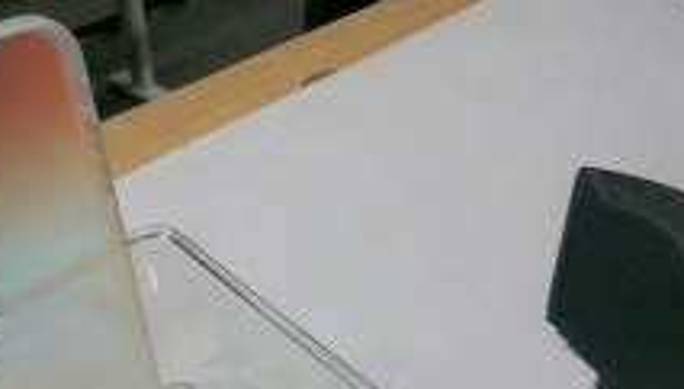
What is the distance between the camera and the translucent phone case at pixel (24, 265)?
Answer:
That's 7.1 inches.
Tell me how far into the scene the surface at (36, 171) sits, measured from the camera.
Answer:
The depth is 6.9 inches.
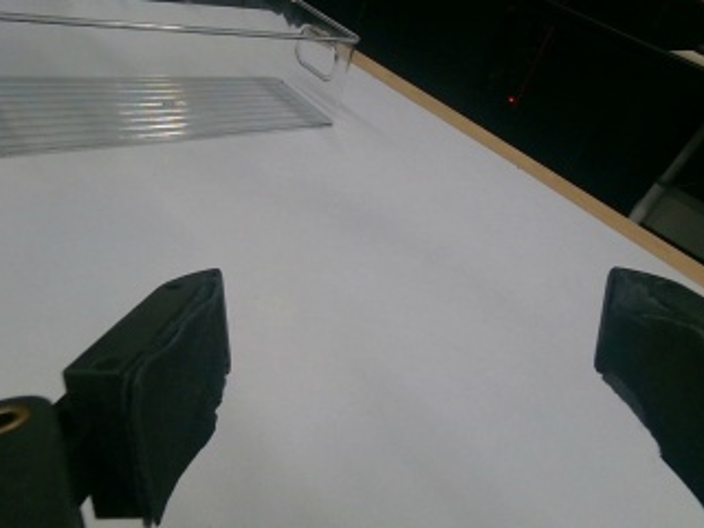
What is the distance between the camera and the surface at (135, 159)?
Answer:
That's 11.6 inches.
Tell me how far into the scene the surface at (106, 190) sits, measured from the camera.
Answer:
The depth is 10.5 inches.
